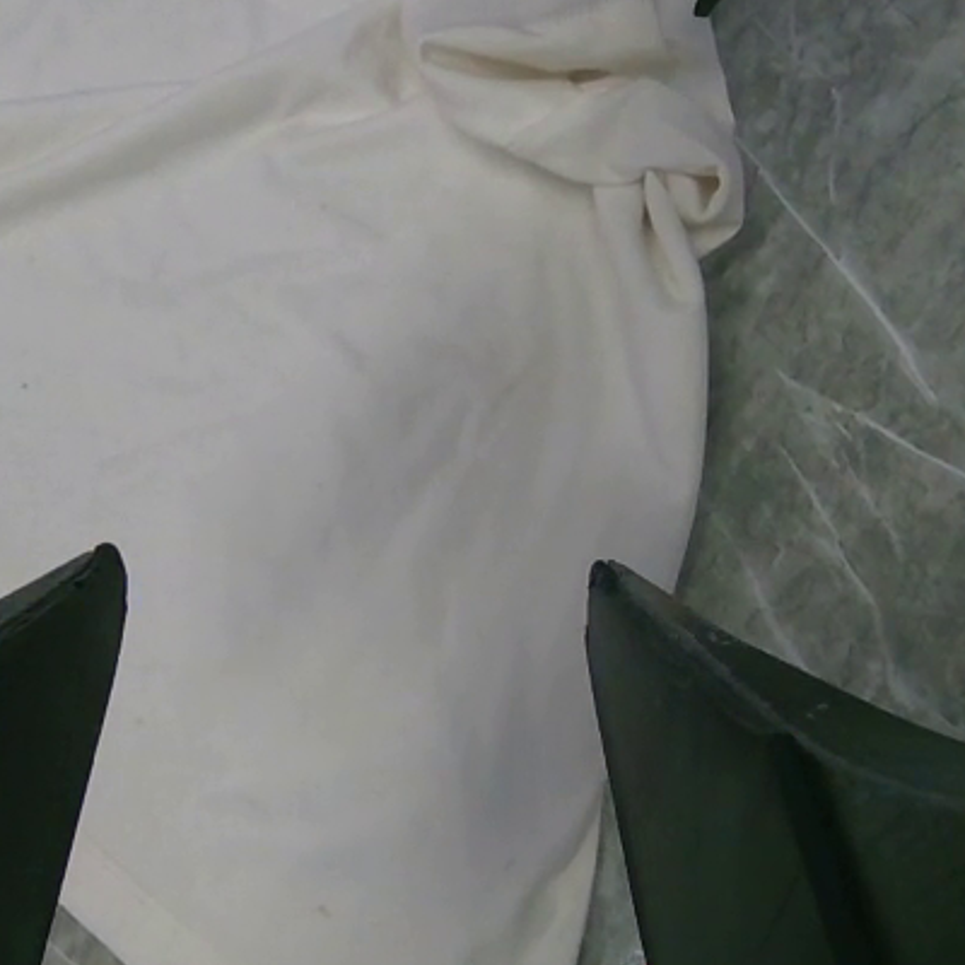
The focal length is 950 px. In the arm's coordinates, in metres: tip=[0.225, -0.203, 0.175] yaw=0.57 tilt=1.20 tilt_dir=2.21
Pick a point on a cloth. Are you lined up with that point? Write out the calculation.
Cloth: at (240, 232)
Going straight down, the gripper lands at: (460, 675)
Offset right in the image: about -0.082 m
Offset up in the image: about 0.164 m
Image right, in the arm's axes = (cos(yaw), sin(yaw)) = (cos(0.57), sin(0.57)) = (0.842, 0.540)
Image up, in the arm's axes = (-sin(yaw), cos(yaw)) = (-0.540, 0.842)
Move = offset right * image right + offset up * image up = -0.082 * (0.842, 0.540) + 0.164 * (-0.540, 0.842) = (-0.158, 0.094) m
New position = tip + move = (0.225, -0.203) + (-0.158, 0.094) = (0.067, -0.109) m
Distance to move = sqrt((-0.158)^2 + 0.094^2) = 0.184 m
Lined up (within 0.02 m)? 0.184 >= 0.02, so no
